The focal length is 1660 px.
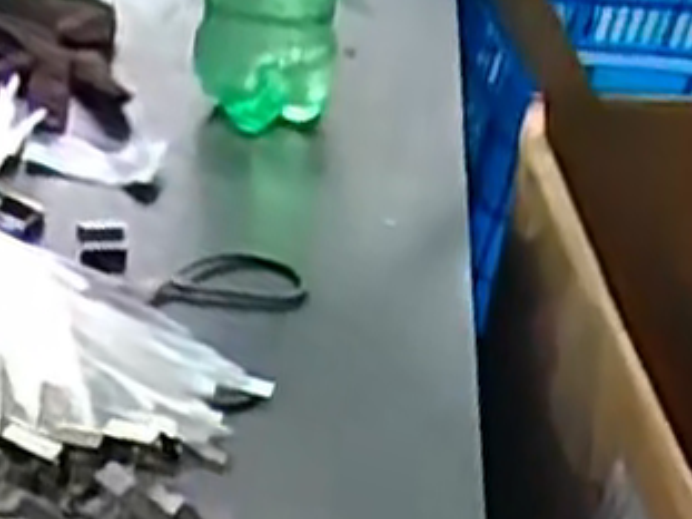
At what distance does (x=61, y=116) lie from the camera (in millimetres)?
1284

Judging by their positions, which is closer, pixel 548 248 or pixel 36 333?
pixel 36 333

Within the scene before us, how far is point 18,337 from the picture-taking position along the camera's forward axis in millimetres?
1001

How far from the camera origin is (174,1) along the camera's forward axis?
4.935ft

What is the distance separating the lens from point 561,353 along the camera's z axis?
1238 millimetres

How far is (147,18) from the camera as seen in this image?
4.849ft

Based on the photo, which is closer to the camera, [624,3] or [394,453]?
[394,453]

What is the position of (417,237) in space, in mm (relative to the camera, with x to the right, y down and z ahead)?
(52, -16, 1217)

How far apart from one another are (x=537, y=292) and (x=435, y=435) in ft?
0.754

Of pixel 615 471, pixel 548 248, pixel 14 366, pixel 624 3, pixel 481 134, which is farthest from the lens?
pixel 624 3

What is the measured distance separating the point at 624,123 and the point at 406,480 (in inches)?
18.29

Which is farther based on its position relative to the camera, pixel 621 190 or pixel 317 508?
pixel 621 190

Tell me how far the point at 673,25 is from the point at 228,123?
37.15 inches

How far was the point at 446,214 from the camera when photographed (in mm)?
1255

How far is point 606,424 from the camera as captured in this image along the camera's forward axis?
3.638 ft

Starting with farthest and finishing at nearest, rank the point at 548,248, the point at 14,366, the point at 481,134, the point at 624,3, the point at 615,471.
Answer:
the point at 624,3 → the point at 481,134 → the point at 548,248 → the point at 615,471 → the point at 14,366

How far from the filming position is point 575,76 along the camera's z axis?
1.342 m

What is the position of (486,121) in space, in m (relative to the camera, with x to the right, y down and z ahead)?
(0.126, -0.124, 1.493)

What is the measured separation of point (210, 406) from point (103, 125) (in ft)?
1.121

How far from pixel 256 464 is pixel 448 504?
145mm

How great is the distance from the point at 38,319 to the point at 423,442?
268mm

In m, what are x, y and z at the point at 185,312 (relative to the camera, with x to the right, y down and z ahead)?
(-0.105, 0.035, 1.084)

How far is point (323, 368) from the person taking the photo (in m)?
1.088
